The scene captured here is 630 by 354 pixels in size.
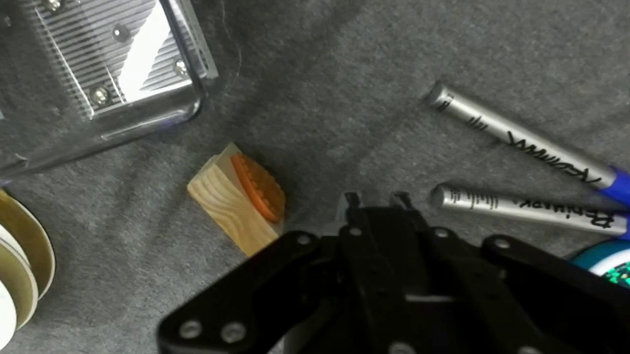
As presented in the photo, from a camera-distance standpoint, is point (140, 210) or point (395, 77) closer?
point (395, 77)

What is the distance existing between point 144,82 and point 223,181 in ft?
0.266

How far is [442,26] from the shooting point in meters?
0.202

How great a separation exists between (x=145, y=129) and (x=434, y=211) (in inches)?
7.36

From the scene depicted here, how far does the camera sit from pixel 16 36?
0.195 m

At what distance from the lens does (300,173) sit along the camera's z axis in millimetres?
226

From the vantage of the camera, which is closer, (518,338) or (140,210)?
(518,338)

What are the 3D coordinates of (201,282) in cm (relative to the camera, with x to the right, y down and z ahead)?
(-7.9, 7.2, 25.0)

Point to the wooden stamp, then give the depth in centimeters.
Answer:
(236,199), 18.0 centimeters

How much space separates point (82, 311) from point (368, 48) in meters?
0.261

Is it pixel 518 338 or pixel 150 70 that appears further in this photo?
pixel 150 70

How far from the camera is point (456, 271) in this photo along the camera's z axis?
9.9 centimetres

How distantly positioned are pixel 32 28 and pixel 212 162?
0.413 ft

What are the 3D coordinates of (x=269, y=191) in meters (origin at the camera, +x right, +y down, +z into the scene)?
(-0.025, 0.008, 0.202)

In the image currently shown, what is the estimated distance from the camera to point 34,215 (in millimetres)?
230

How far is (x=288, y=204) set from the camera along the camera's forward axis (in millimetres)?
232

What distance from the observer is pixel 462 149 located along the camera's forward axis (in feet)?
0.733

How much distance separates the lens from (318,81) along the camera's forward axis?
0.686 ft
